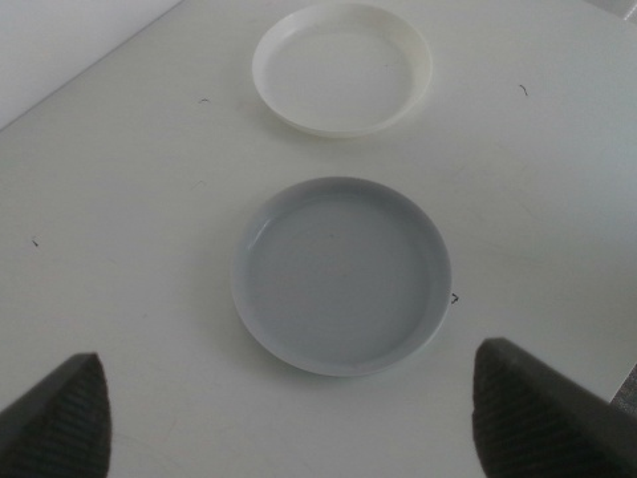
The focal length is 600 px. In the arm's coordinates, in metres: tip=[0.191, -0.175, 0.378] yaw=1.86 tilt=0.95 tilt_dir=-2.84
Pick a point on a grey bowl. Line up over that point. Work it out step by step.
Grey bowl: pixel (341, 276)
Going straight down, the gripper lands: below the picture
Offset right in the picture: about 0.043 m
Offset up in the picture: about 0.222 m
Picture right, in the arm's axes = (cos(yaw), sin(yaw)) = (cos(1.86), sin(1.86)) = (-0.285, 0.958)
Picture up, in the arm's axes = (-sin(yaw), cos(yaw)) = (-0.958, -0.285)
Move = offset right * picture right + offset up * picture up = 0.043 * (-0.285, 0.958) + 0.222 * (-0.958, -0.285) = (-0.225, -0.022) m
New position = tip + move = (0.191, -0.175) + (-0.225, -0.022) = (-0.034, -0.197) m
Distance to move = sqrt((-0.225)^2 + (-0.022)^2) = 0.226 m
Lined up to begin with (within 0.02 m)? 0.226 >= 0.02, so no
